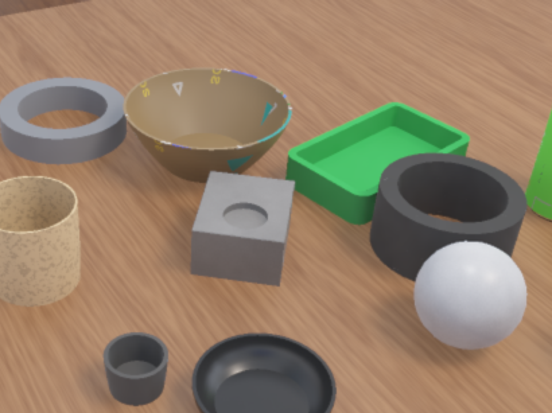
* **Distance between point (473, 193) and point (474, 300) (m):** 0.157
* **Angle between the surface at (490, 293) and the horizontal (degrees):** 48
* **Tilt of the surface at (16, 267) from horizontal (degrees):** 89
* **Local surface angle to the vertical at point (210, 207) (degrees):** 90
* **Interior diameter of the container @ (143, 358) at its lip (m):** 0.033
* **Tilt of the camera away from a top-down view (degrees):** 55
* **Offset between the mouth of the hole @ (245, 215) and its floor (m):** 0.005
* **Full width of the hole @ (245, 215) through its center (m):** 0.031
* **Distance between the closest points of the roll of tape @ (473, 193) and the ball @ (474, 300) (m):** 0.012
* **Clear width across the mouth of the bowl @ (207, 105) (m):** 0.130
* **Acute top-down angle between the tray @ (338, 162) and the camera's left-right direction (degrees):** 45
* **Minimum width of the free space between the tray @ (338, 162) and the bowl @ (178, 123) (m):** 0.012
